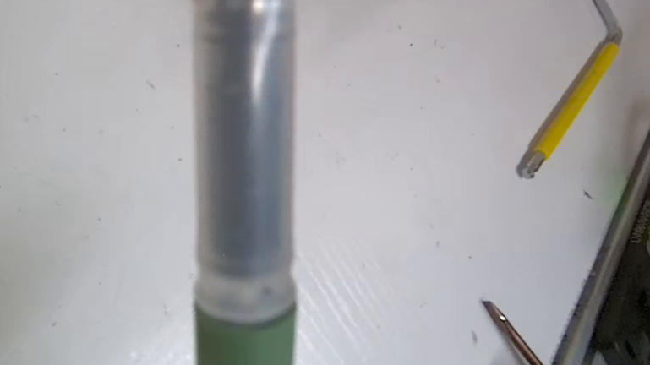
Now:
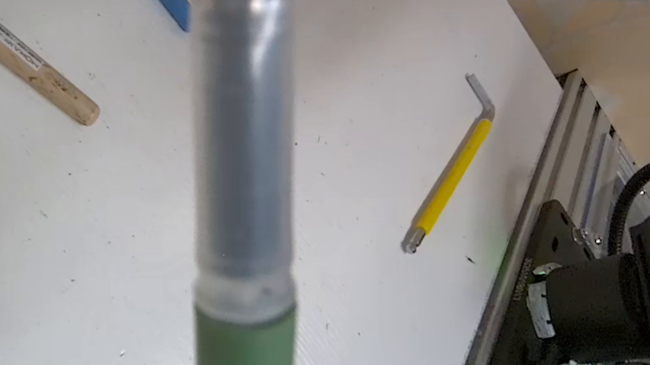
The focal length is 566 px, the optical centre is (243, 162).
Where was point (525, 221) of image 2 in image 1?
[646, 160]
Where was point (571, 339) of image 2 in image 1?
out of view
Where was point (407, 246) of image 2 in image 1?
[524, 170]
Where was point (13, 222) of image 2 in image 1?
[120, 89]
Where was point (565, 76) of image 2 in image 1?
out of view
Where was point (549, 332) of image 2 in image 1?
out of view
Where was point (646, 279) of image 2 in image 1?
out of view
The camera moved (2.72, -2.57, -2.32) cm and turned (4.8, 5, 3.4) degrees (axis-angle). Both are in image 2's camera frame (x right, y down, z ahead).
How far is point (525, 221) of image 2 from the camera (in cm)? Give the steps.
Same point in image 1: (646, 160)
Lens distortion: small
Without the rotation = (646, 160) rotated by (-4.8, -5, -3.4) degrees = (577, 185)
Shift in x = 577 - 525 = 52 px
Pixels from centre = 577 - 243 = 334 px
Depth = (focal length * move right - pixels from centre * move ahead) / shift = (566 * 2.72 - 334 * (-2.32)) / 52 = (1539.52 - (-774.88)) / 52 = 2314.4 / 52 = 44.5 cm
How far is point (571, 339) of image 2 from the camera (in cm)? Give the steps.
Same point in image 1: out of view, so can't triangulate
Estimated depth ≈ 36.6 cm
